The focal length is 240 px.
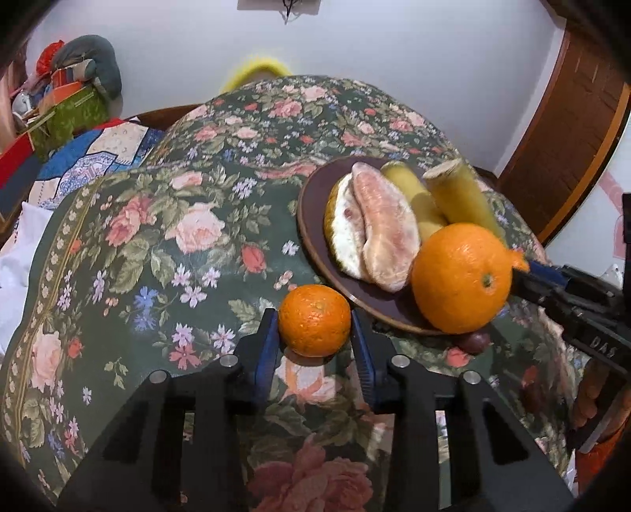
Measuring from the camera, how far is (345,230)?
0.163 meters

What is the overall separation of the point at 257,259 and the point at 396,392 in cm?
12.0

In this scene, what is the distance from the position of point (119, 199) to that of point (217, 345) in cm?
17.9

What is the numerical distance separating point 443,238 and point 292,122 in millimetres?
383

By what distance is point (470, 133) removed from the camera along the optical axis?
4.823ft

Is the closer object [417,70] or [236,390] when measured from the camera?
[236,390]

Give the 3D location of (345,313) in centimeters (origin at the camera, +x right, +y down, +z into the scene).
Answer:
(1.4, 2.9, 11.6)

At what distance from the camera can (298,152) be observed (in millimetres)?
346

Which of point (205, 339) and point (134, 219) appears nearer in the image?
point (205, 339)

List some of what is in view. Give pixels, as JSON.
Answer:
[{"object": "brown wooden door", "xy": [571, 130]}]

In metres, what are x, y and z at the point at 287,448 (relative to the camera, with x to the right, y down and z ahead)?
(-0.014, 0.093, 0.088)

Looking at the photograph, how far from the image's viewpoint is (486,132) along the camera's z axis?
1.449 m

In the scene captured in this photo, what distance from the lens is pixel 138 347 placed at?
0.318 ft

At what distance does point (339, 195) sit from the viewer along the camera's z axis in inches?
7.02

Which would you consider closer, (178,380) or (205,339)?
(178,380)

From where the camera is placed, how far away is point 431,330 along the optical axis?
13.4cm

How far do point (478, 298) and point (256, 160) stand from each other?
30.7 centimetres

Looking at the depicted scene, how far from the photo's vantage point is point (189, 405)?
0.060 meters
